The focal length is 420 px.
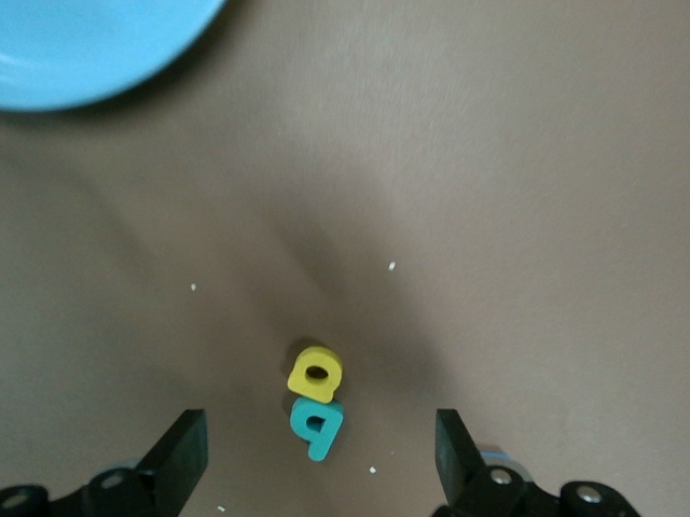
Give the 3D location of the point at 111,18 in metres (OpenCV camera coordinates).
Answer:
(-0.096, -0.099, 0.168)

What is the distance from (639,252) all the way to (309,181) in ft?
0.528

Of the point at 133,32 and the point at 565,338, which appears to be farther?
the point at 565,338

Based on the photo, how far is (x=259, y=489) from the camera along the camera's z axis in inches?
8.94

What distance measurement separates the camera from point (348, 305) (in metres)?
0.204

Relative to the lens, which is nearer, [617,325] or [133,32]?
[133,32]

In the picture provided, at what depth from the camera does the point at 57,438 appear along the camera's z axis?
220 millimetres

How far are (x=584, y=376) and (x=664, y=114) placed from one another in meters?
0.129

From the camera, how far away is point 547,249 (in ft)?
0.651

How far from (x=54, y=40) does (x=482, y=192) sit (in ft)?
0.632

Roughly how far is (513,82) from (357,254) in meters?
0.103

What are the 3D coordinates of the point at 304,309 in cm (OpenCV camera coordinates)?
(-2.1, 2.3, 20.5)

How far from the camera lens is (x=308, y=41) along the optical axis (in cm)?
17.8

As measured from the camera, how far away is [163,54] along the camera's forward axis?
0.511 feet

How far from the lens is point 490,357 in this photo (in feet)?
0.691

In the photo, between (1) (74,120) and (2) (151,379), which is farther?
(2) (151,379)

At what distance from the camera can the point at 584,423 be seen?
219 mm

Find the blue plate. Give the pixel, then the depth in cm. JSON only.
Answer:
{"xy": [85, 49], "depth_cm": 16.9}
